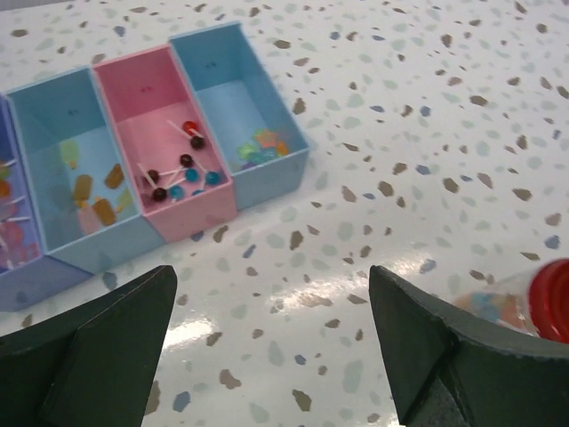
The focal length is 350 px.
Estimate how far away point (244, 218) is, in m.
0.344
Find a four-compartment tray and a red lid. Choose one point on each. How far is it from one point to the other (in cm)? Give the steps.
Four-compartment tray: pixel (84, 164), depth ≈ 35.8 cm
Red lid: pixel (549, 285), depth ≈ 19.7 cm
Difference in the image plane ≈ 37.6 cm
Depth difference = 35.8 - 19.7 = 16.1 cm
Straight-line distance = √(difference in the image plane² + depth difference²) = √(37.6² + 16.1²) = 40.9 cm
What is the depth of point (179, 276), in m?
0.319
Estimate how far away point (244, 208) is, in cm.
34.3
